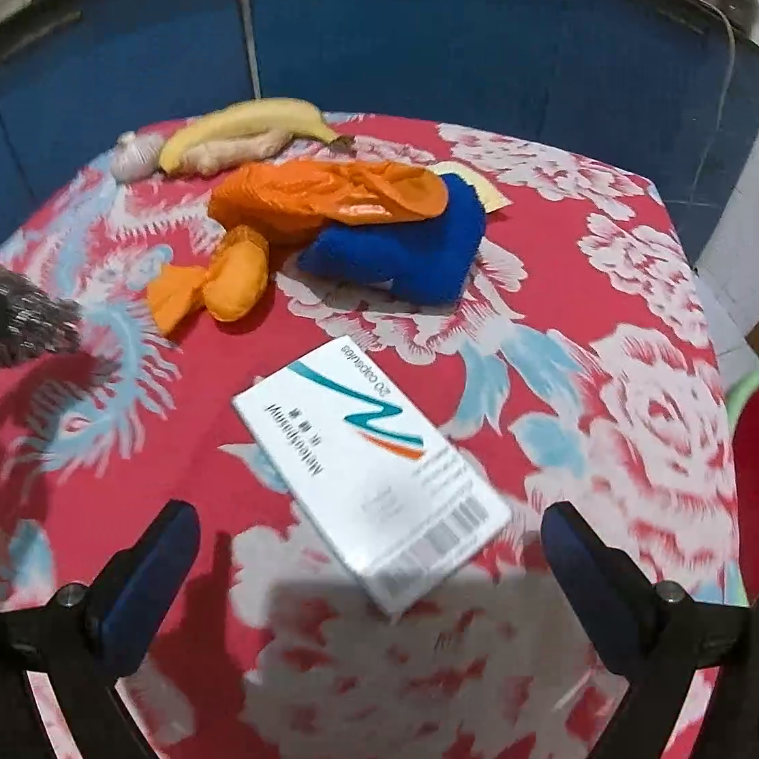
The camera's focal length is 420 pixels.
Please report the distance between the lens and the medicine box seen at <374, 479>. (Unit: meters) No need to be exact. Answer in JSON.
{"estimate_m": 0.13}
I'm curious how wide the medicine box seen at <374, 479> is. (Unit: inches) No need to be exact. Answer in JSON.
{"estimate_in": 2}
